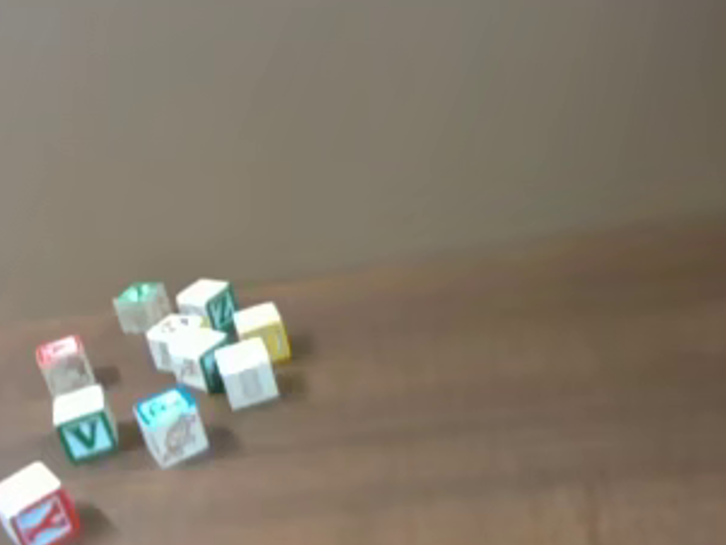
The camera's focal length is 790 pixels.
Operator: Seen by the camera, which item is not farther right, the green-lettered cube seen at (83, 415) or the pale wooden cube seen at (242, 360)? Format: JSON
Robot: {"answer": "the green-lettered cube"}
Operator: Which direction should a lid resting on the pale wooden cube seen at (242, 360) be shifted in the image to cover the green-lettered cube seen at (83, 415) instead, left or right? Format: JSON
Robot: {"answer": "left"}
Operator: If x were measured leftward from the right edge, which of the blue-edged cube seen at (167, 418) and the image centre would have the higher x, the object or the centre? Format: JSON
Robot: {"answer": "the object"}
